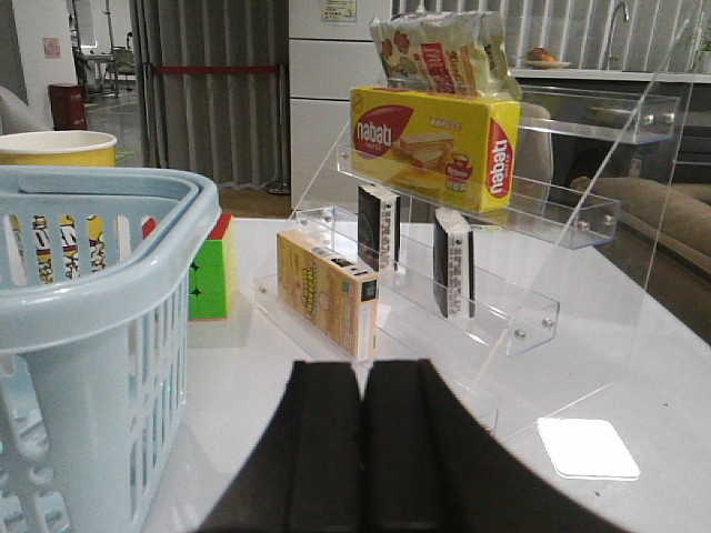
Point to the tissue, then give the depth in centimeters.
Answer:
(378,228), 49.9 centimeters

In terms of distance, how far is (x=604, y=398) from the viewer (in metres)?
0.473

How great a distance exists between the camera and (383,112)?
0.538m

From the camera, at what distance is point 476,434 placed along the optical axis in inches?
3.41

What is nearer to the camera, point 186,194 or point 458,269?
point 186,194

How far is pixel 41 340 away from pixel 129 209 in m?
0.210

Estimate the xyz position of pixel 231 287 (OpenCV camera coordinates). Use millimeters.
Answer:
(-135, 38, 613)

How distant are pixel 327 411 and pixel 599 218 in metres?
0.365

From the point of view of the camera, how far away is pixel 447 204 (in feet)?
1.628

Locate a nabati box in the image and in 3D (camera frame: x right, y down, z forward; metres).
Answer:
(439, 138), at (0.077, -0.102, 0.483)

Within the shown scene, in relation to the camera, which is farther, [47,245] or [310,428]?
[47,245]

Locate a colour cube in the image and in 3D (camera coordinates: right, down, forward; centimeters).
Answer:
(212, 268), at (-14.2, 1.5, 55.8)

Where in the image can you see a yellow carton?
(324, 291)

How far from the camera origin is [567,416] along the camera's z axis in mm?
446

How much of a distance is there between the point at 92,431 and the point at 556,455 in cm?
31.4

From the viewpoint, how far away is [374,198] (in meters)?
0.495

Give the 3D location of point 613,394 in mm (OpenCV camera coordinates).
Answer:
(226, 122, 477)

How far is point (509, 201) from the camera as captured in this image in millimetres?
480

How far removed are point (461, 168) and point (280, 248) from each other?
0.213m

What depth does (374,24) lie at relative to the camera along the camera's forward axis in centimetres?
56.2

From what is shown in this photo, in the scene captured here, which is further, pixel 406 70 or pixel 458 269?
pixel 406 70
